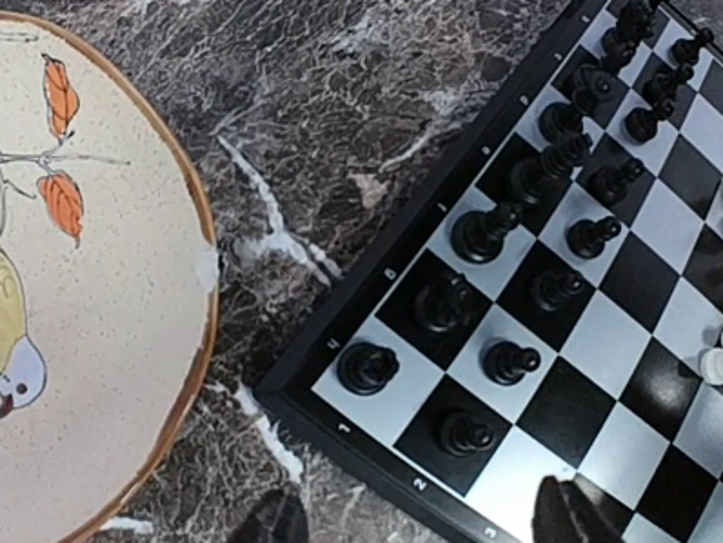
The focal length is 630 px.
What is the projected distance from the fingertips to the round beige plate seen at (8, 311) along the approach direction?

approximately 8.2 cm

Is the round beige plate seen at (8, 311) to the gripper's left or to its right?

left

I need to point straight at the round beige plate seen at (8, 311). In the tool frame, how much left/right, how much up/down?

13.8 cm to the left, 2.5 cm down

